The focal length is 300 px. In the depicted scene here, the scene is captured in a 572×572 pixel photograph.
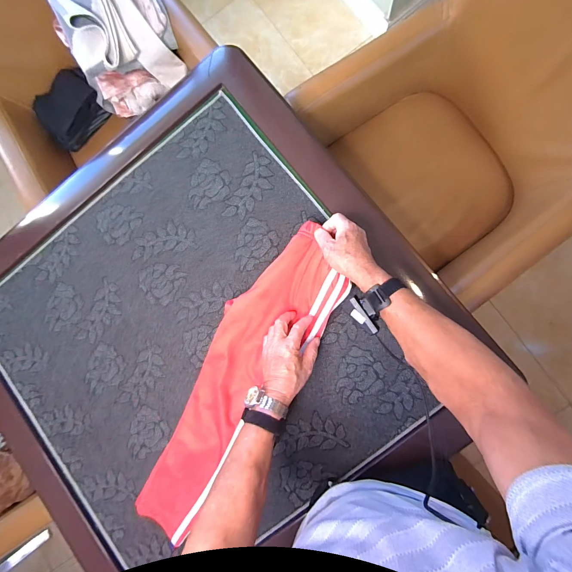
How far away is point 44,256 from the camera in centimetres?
67.9

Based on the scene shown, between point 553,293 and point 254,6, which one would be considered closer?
point 553,293

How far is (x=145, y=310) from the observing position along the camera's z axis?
0.642 metres

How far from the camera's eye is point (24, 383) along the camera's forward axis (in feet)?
2.192

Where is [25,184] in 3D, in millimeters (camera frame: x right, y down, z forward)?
(-739, -289, 843)

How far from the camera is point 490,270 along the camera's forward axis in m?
0.670

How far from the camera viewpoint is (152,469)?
23.99 inches

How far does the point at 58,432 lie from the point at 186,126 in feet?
2.365

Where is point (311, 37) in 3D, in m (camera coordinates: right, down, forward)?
(0.121, -1.176, 1.407)

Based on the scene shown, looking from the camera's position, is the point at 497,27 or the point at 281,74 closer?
the point at 497,27

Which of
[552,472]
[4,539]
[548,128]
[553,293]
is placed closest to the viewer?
[552,472]

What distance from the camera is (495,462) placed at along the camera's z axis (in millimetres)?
285

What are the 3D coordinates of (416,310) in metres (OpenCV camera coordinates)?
(0.179, 0.034, 0.407)

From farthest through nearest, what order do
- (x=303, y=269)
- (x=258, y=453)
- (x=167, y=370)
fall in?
(x=167, y=370) → (x=303, y=269) → (x=258, y=453)

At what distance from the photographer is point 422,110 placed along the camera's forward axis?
88.4 centimetres

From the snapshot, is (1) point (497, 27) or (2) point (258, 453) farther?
(1) point (497, 27)

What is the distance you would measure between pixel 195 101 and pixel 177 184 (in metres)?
0.196

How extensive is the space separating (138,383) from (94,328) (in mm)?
158

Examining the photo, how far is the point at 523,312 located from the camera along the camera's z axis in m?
1.234

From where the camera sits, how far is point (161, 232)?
64.9 cm

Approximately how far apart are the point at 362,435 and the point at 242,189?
1.812 ft

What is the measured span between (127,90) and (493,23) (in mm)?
963

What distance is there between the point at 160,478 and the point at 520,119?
3.859ft
